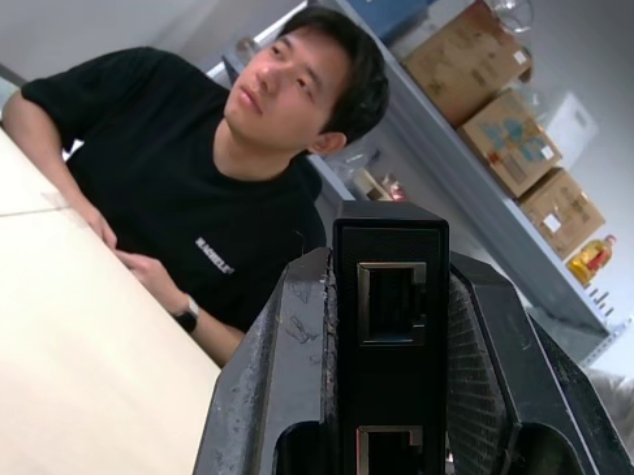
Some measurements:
From this vantage point, how far off is the person located at x=241, y=177? Roughly is fine. Don't use digits.
eight hundred fifty-eight millimetres

Work out how far the box located at x=389, y=357 is from the camera's viewpoint. Roughly is fine. Don't use digits.
eighty-five millimetres

What's nearer the camera in this picture, the spot at x=359, y=405 or the spot at x=254, y=173?
the spot at x=359, y=405

Could you estimate how far the spot at x=103, y=100 is from the camera? Roughly is fine. Don't use digits.
eight hundred forty millimetres

How far is the box located at x=389, y=357 away from the person located at x=241, y=177? Roughly is fine. Don't use digits.
seven hundred ninety-four millimetres

